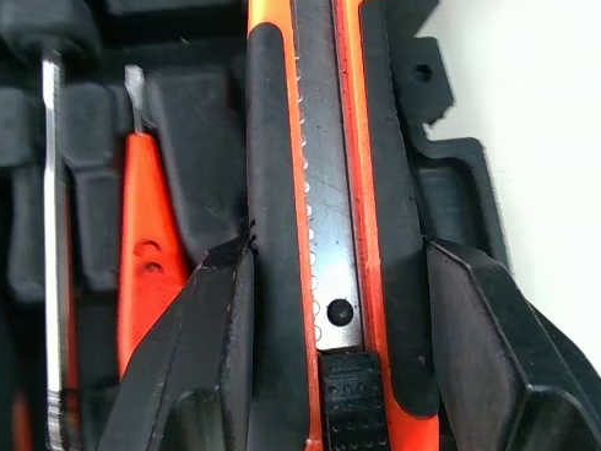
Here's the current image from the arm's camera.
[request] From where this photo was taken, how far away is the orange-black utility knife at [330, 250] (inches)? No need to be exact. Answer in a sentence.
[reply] Looking through the camera, the orange-black utility knife at [330, 250] is about 4 inches away.
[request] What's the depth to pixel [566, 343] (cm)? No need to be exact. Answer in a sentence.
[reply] The depth of pixel [566, 343] is 7 centimeters.
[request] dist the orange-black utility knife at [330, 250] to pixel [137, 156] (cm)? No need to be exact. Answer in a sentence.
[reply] The direct distance between the orange-black utility knife at [330, 250] and pixel [137, 156] works out to 5 centimeters.
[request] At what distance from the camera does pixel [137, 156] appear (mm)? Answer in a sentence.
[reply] The range from the camera to pixel [137, 156] is 111 millimeters.
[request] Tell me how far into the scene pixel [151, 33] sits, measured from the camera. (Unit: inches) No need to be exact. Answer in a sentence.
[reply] Pixel [151, 33] appears at a camera distance of 5 inches.
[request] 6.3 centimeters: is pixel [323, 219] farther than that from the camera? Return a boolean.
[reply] true
